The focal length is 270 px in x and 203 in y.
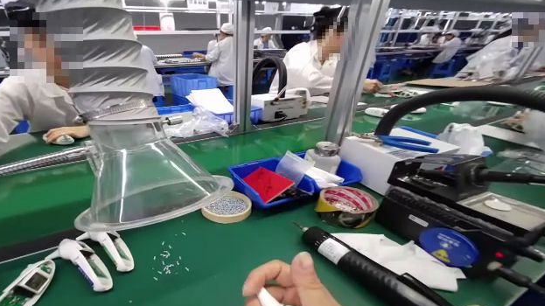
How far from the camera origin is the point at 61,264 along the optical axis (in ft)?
0.98

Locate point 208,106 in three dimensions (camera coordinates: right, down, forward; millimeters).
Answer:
(-245, -234, 1022)

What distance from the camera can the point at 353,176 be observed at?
1.841 feet

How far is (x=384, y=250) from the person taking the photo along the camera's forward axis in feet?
1.33

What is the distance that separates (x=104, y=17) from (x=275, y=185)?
0.37m

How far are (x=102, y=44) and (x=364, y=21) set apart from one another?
411mm

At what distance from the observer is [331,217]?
45.0 centimetres

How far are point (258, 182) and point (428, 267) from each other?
0.893ft

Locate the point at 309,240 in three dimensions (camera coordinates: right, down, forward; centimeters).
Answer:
(4.9, 16.2, 39.1)

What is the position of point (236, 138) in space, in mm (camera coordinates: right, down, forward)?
(-122, -66, 913)

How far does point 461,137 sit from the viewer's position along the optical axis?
2.087 feet

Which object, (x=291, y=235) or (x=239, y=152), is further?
(x=239, y=152)

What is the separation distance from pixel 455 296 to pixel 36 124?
44.63 inches

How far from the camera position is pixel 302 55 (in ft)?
4.60

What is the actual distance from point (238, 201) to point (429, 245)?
275 millimetres

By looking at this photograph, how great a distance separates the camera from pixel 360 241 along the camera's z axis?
42.3 centimetres

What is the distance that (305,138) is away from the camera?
1.25 m

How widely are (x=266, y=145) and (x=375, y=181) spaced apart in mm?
574

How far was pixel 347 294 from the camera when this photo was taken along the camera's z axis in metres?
0.33
